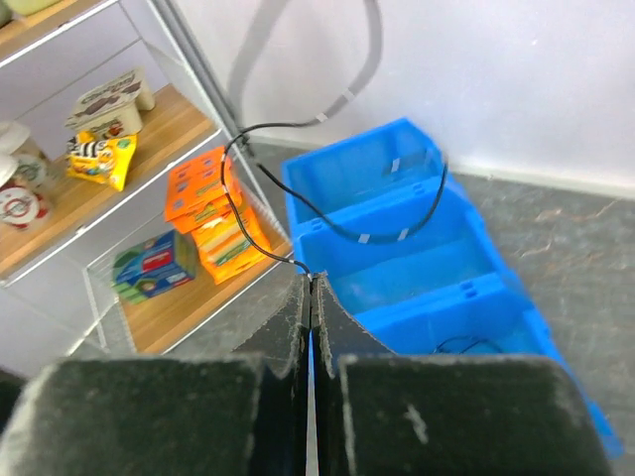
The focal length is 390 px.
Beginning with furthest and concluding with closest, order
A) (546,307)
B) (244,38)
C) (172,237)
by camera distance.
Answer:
(244,38) → (172,237) → (546,307)

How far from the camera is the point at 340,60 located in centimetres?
61.9

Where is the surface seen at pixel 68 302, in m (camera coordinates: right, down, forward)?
(-0.443, 0.116, 0.689)

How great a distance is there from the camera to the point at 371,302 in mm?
529

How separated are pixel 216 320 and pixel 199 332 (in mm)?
31

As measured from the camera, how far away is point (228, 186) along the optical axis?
1.797 ft

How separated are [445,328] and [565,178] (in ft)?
1.061

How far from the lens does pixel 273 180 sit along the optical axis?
72.1 cm

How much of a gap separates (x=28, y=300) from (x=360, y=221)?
1.855 feet

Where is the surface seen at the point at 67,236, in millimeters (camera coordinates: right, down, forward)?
(-276, -2, 429)

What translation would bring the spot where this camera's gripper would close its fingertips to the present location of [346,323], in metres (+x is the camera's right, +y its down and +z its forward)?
(0.010, 0.003, -0.052)

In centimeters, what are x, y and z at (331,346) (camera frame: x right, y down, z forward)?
(0.3, 2.3, 8.2)

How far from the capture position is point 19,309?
24.75 inches

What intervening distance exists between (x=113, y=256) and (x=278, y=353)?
67.0 centimetres

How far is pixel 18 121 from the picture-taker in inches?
19.92

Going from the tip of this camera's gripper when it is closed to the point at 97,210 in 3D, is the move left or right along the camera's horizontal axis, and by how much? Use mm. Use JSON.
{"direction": "left", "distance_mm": 243}

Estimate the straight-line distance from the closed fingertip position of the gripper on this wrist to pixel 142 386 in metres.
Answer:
0.118

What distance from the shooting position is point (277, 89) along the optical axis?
2.461 ft

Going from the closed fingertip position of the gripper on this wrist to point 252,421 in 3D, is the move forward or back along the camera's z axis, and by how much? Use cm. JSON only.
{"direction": "back", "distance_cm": 11.6}

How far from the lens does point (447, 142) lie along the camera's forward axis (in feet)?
2.080

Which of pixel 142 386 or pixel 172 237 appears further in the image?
pixel 172 237

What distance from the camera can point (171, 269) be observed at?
2.009 ft

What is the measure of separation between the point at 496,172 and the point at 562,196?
10.2cm

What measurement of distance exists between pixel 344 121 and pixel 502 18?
32.0 cm

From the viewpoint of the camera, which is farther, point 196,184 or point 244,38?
point 244,38

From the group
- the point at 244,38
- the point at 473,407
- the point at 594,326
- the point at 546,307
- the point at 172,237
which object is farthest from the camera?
the point at 244,38

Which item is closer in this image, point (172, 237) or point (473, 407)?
point (473, 407)
